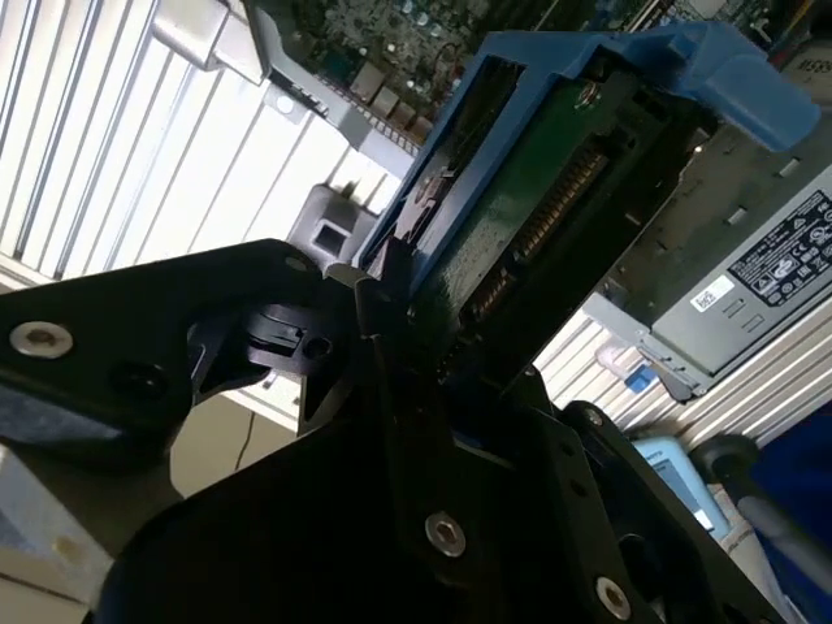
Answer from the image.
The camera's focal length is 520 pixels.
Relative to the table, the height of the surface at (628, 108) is 35.8 cm.
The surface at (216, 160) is 0.0 cm above the table.
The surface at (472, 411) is 36.7 cm above the table.
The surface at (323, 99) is 15.0 cm above the table.
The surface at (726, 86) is 36.7 cm above the table.
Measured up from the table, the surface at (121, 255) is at 0.0 cm.
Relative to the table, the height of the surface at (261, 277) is 36.6 cm.
